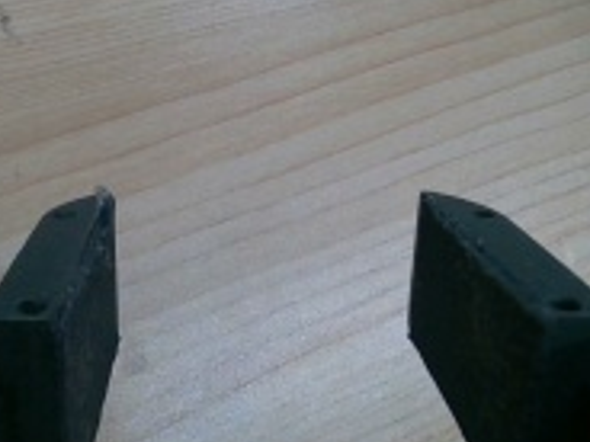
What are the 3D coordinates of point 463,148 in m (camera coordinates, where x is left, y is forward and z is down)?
(-0.044, 0.195, -0.019)

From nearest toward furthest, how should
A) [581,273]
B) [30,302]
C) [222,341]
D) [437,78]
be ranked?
[30,302], [222,341], [581,273], [437,78]

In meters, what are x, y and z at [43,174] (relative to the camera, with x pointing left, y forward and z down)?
(0.060, 0.161, -0.011)

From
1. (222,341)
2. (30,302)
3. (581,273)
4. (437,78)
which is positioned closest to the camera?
(30,302)

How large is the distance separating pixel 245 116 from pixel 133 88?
31 millimetres

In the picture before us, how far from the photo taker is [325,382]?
15.3 centimetres

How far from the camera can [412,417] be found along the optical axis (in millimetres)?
154

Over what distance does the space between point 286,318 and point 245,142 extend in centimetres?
4.8

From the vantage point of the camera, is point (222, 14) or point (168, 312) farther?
point (222, 14)

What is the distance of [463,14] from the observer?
0.221m

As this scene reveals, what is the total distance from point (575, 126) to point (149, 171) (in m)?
0.122

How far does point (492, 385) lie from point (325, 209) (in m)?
0.094

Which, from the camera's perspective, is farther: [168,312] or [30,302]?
[168,312]

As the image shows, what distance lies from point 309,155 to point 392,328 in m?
0.049

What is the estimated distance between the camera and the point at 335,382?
154mm

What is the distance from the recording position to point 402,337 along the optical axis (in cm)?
16.3

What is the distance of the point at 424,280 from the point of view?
0.336 feet

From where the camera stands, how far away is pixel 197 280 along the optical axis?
15.8 centimetres

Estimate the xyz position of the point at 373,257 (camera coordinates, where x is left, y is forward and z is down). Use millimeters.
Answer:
(-18, 171, 9)

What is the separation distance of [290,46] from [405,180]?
0.167 ft

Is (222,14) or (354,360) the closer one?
(354,360)

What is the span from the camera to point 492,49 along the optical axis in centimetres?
21.6

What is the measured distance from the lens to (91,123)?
0.171 meters
